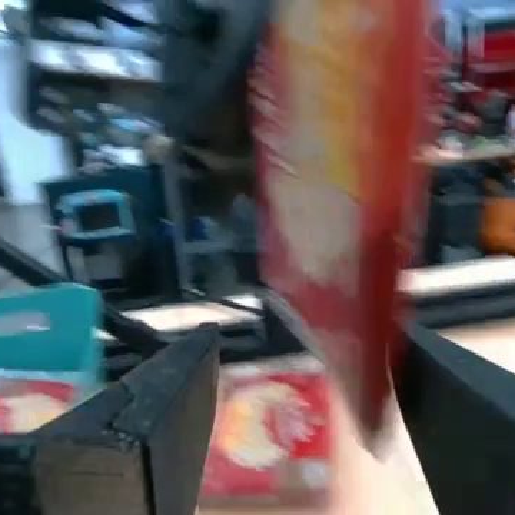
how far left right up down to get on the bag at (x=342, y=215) right 0.6 centimeters, then up 3.2 centimeters
